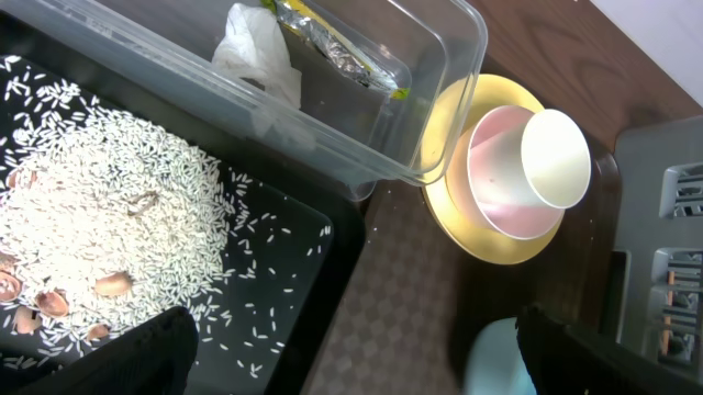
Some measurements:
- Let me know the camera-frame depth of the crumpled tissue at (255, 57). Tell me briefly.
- About 25.4 centimetres from the camera.
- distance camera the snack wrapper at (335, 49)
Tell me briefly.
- The depth is 26.0 centimetres.
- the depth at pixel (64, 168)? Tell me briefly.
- Around 22.3 centimetres.
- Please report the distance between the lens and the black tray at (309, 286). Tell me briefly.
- It's about 27.8 centimetres away.
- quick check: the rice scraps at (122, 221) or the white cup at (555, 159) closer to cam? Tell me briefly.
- It's the rice scraps.
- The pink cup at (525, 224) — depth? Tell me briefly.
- The camera is 30.9 centimetres from the pink cup at (525, 224).
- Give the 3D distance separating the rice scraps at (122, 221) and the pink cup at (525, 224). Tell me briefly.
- Close to 31.1 centimetres.
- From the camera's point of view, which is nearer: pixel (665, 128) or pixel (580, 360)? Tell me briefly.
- Pixel (580, 360), I think.
